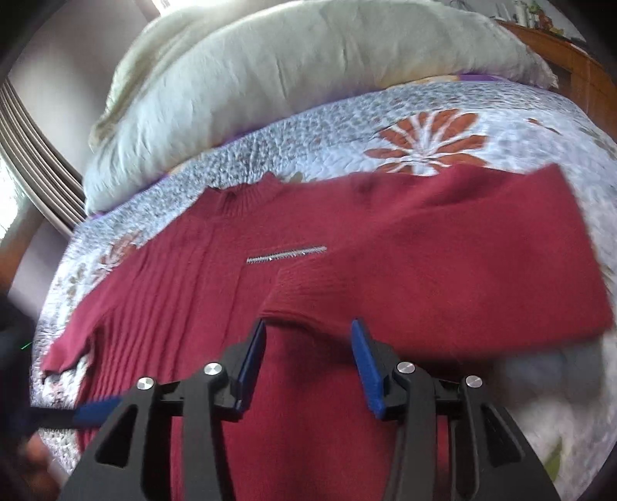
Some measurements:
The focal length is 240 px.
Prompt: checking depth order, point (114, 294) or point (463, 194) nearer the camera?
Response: point (463, 194)

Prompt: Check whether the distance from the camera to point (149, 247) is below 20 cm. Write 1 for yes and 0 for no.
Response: 0

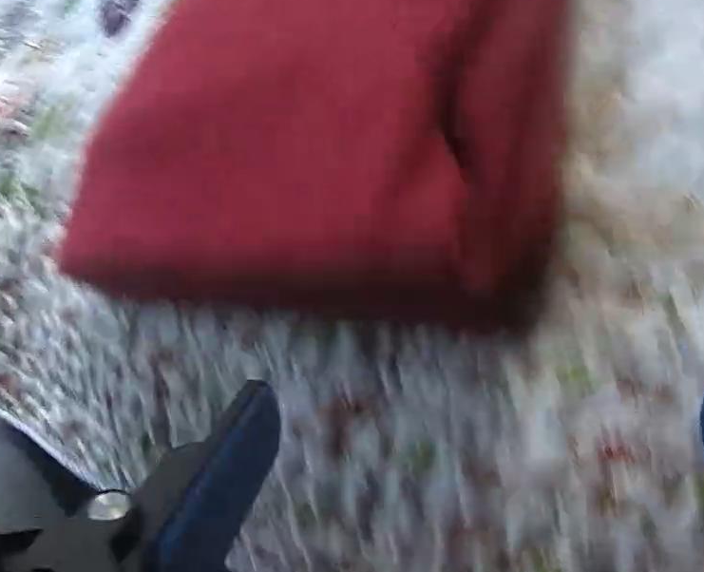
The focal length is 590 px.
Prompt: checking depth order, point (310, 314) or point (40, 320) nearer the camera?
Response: point (310, 314)

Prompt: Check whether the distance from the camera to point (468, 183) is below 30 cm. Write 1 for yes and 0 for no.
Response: 1

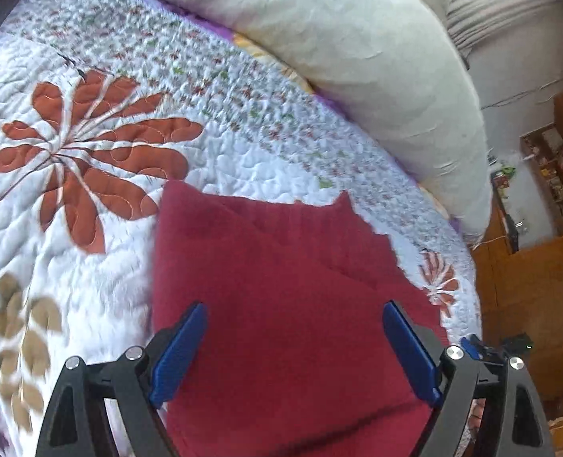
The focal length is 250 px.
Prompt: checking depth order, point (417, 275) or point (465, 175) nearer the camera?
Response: point (417, 275)

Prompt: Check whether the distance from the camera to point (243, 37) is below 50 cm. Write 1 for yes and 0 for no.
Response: 1

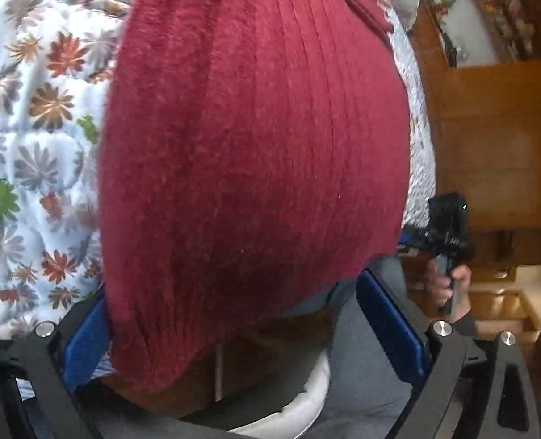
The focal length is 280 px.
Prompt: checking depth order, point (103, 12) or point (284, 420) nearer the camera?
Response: point (103, 12)

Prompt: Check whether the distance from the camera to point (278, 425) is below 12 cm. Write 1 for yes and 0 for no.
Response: 0

